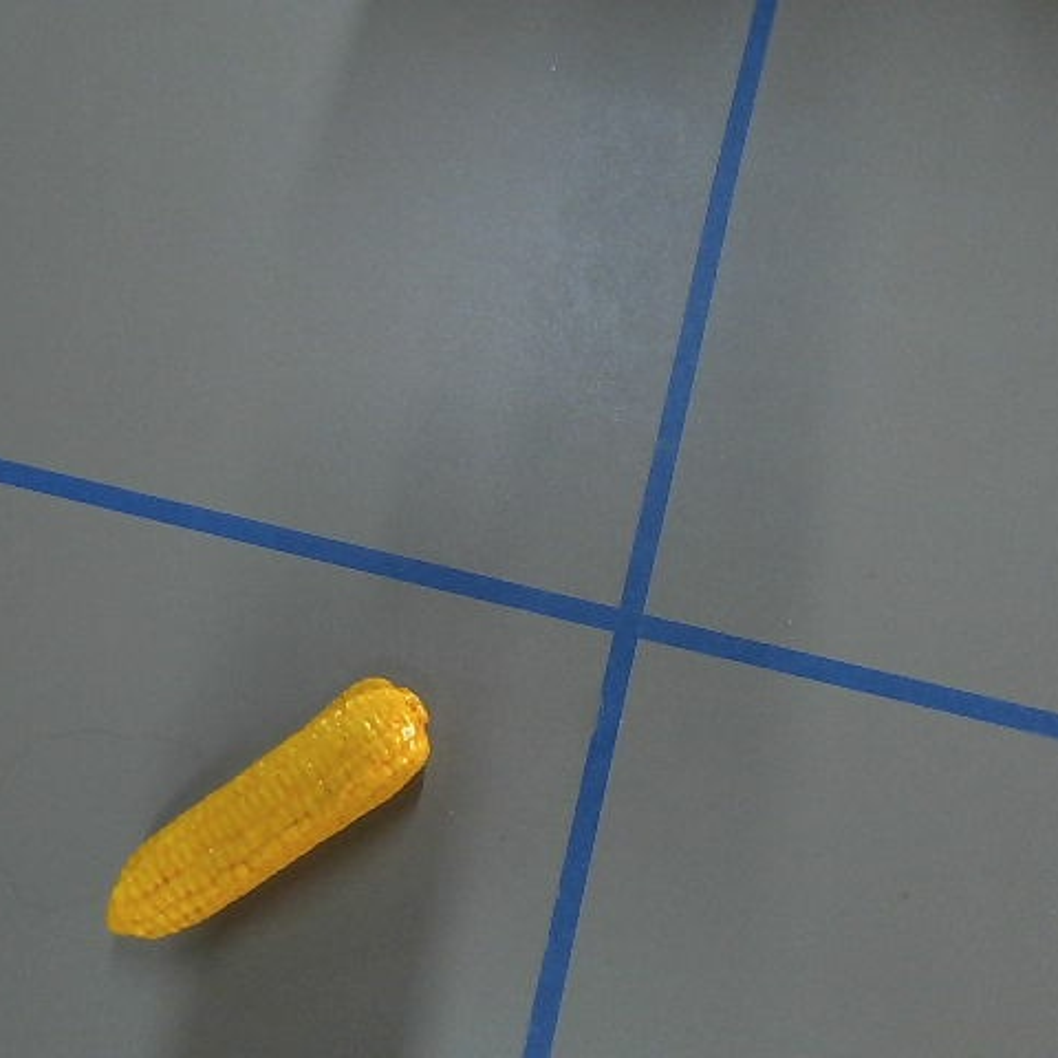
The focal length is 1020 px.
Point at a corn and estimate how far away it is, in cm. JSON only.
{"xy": [364, 748], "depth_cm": 36.5}
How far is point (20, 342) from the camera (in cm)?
44.6
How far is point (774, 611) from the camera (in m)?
0.417
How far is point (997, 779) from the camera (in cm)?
40.2
